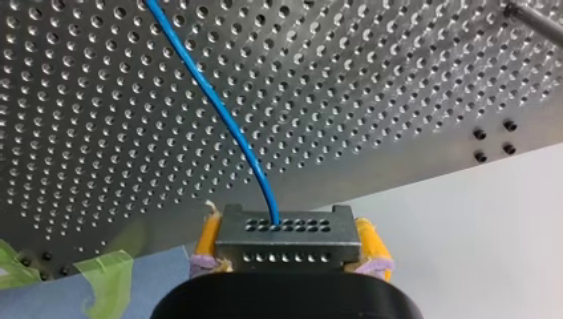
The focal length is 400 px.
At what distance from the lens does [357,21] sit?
1.065 feet

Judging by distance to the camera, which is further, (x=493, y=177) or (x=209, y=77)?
(x=493, y=177)

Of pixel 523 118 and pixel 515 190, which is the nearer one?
pixel 523 118

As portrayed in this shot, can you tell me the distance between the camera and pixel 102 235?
1.512ft

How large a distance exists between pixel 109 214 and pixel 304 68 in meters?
0.267

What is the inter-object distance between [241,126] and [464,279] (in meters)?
0.532

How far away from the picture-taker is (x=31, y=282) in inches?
20.12

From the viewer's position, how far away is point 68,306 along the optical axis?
0.630 m

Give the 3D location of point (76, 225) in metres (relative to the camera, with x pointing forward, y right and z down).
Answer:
(0.447, -0.230, 0.061)

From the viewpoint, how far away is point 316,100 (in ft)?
1.204

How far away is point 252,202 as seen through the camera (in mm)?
442

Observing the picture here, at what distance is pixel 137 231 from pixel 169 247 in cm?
4.3

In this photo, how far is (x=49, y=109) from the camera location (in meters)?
0.357

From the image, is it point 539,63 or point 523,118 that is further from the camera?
point 523,118

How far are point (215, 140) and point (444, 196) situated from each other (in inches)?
13.46

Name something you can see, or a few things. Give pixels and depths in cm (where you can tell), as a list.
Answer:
- grey connector (286, 230)
- blue cable (225, 116)
- perforated worktop (100, 133): 37.6 cm

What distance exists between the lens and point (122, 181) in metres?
0.413

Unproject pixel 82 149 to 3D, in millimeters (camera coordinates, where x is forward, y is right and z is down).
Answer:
(389, -194, -21)
